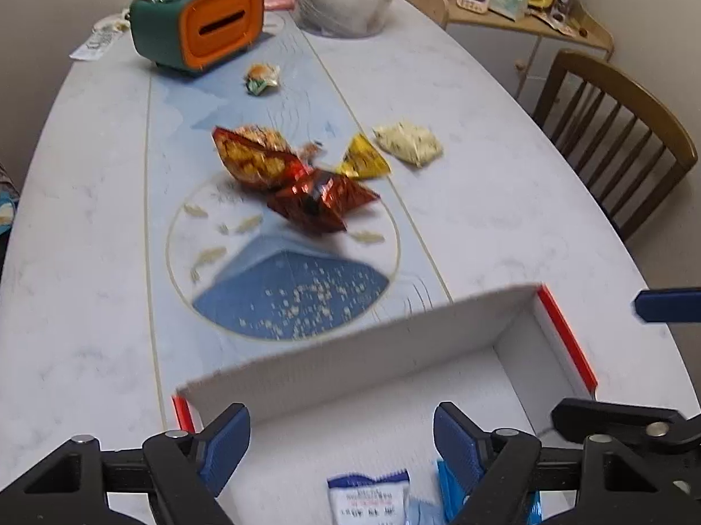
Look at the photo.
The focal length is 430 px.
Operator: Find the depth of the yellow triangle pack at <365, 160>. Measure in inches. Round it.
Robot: Approximately 19 inches
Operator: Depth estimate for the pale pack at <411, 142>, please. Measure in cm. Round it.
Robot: Approximately 50 centimeters
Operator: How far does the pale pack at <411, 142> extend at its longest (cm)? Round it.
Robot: Approximately 8 centimeters
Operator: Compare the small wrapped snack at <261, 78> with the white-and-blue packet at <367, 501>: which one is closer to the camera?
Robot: The white-and-blue packet
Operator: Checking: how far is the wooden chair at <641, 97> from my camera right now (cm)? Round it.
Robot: Approximately 77 centimeters
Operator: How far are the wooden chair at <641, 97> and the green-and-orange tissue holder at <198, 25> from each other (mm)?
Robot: Approximately 996 millimeters
